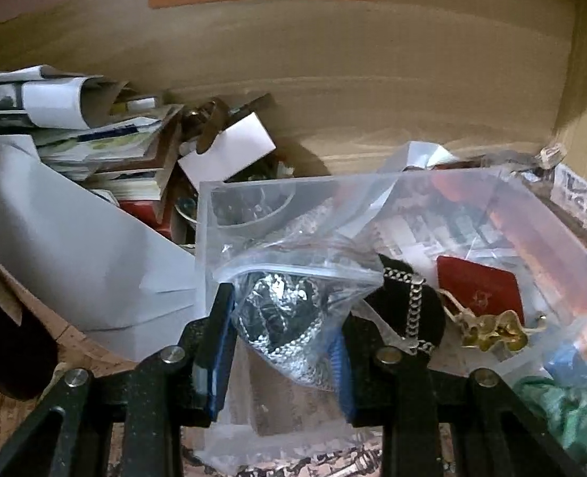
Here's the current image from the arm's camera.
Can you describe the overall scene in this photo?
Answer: A black two-fingered gripper holds a clear plastic bag with dark and silvery contents over a clear plastic bin. The bin also holds a dark red item, a shiny gold-coloured piece and something black with a chain-like strip. Behind it are a wooden panel and a cluttered stack of papers and books.
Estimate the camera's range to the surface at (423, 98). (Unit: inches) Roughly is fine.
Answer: The surface at (423, 98) lies at roughly 12 in from the camera.
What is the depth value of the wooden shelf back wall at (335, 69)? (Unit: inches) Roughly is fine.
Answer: The camera sees the wooden shelf back wall at (335, 69) at a depth of 11 in.
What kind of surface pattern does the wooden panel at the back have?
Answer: It has a wood grain running mostly horizontally.
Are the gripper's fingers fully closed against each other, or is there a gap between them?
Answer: The fingers are apart, with a gap between them.
